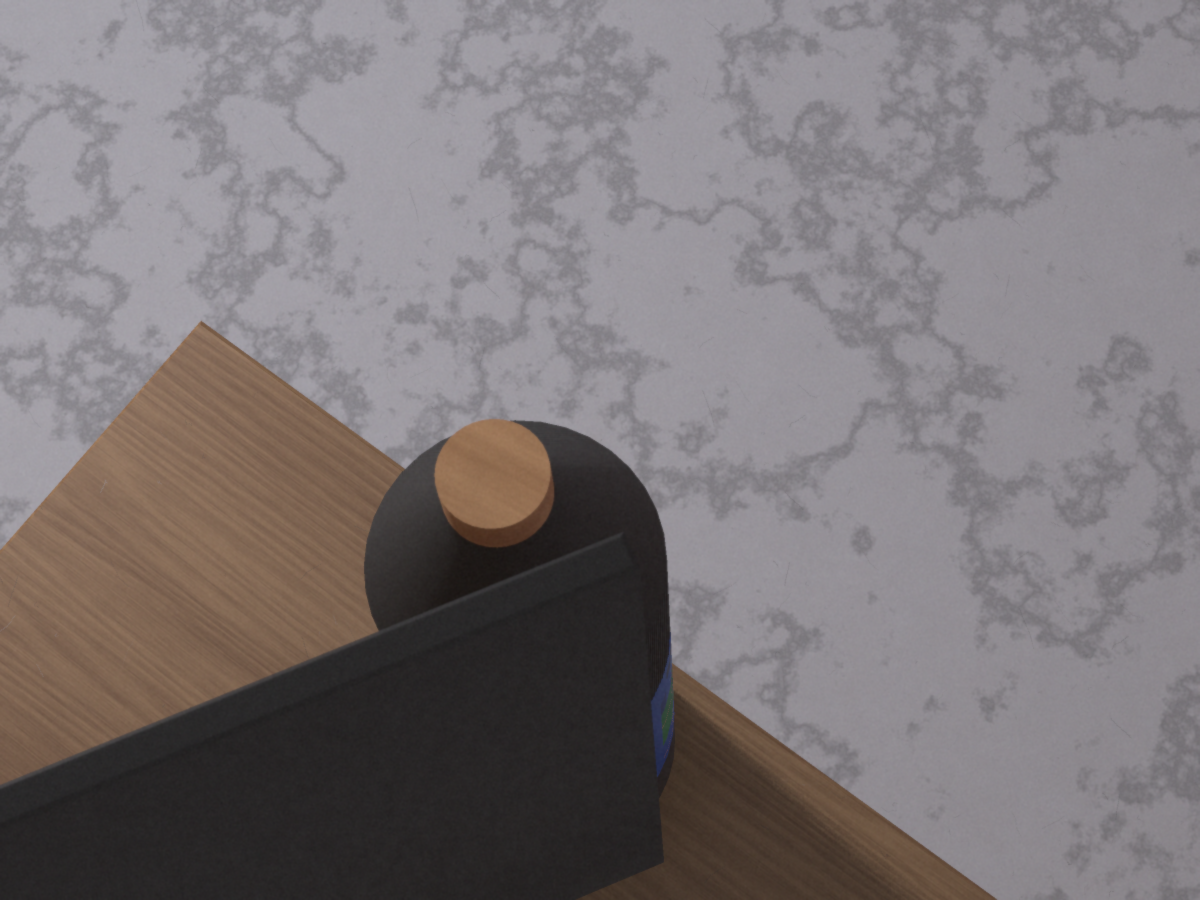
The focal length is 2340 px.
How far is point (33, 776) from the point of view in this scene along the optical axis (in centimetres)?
43.0

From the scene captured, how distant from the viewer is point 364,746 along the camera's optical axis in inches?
18.72

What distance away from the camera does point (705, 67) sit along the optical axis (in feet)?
6.517

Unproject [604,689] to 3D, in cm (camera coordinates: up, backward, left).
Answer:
(-5.2, -51.1, -0.1)

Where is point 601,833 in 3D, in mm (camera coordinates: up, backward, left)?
(-108, -657, 0)

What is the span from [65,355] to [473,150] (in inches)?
14.90

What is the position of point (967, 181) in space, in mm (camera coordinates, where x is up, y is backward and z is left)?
(223, -1941, -305)

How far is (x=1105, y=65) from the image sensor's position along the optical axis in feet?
6.469

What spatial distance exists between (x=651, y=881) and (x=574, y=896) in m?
0.149

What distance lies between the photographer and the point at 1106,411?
1867 mm

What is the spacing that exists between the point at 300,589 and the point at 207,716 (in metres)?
0.490

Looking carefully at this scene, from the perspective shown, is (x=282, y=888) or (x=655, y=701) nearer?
(x=282, y=888)

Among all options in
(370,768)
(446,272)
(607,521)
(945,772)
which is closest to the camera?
(370,768)

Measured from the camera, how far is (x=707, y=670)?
180.8cm

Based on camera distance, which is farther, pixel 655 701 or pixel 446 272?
pixel 446 272

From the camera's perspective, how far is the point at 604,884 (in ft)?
2.406

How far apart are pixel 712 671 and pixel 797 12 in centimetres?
58.4

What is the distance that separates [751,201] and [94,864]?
1.513 meters

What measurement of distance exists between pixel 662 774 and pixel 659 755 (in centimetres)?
3.9

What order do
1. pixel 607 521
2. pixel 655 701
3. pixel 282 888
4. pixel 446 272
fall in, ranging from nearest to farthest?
pixel 282 888 < pixel 607 521 < pixel 655 701 < pixel 446 272

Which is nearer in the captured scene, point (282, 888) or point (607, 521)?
point (282, 888)

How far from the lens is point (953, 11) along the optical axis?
6.546 feet

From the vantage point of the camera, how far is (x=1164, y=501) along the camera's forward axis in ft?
6.036
